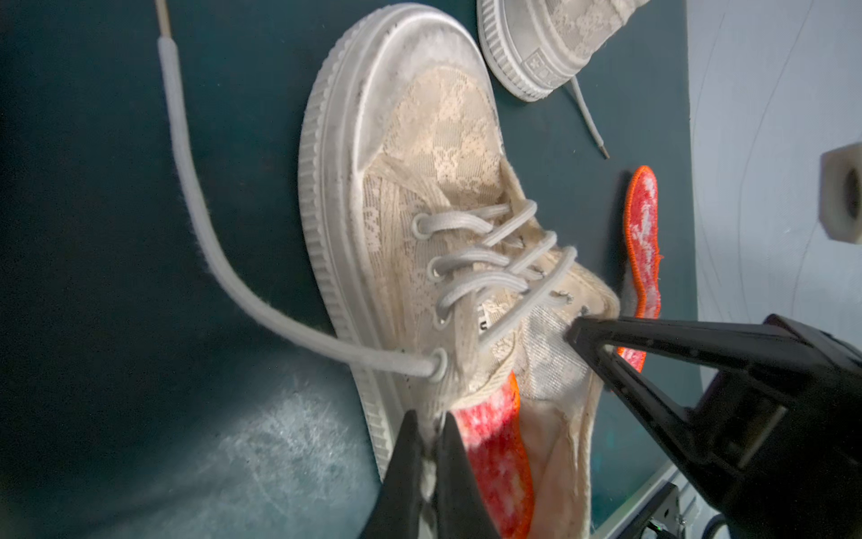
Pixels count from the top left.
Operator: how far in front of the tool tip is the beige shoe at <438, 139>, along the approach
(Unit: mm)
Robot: Approximately 78 millimetres.
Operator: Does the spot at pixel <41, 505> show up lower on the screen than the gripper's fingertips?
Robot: Yes.
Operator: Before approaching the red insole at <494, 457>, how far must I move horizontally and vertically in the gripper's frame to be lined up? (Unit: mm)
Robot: Move the gripper 30 millimetres to the right and 45 millimetres down.
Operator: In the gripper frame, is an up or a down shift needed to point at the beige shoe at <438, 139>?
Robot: Shift up.
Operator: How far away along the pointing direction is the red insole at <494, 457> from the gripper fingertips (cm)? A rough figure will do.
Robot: Still 2 centimetres.
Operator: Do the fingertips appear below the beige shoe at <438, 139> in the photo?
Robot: Yes.
